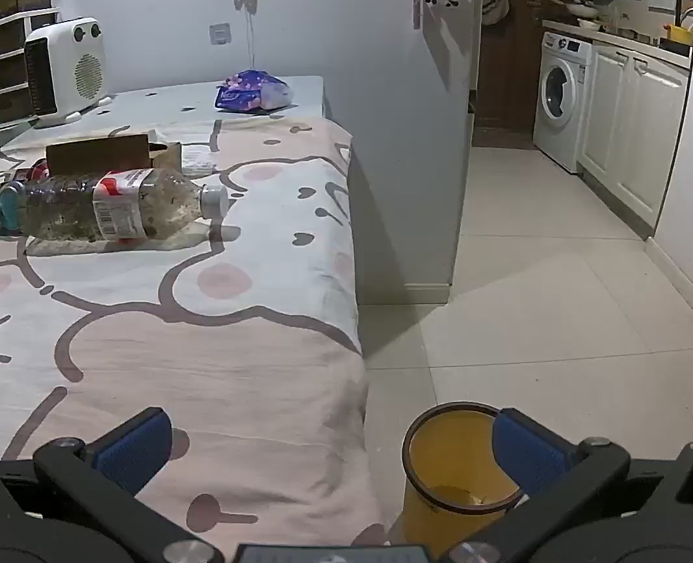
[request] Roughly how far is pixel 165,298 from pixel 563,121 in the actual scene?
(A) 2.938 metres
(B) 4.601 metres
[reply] (A)
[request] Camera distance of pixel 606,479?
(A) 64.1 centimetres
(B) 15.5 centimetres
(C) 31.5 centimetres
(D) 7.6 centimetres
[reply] (D)
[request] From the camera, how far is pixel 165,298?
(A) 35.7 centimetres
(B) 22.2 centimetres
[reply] (A)
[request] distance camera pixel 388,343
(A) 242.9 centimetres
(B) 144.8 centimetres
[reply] (B)
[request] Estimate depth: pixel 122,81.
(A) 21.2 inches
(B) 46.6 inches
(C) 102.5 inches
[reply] (B)
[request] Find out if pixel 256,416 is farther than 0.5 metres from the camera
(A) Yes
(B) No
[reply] (B)
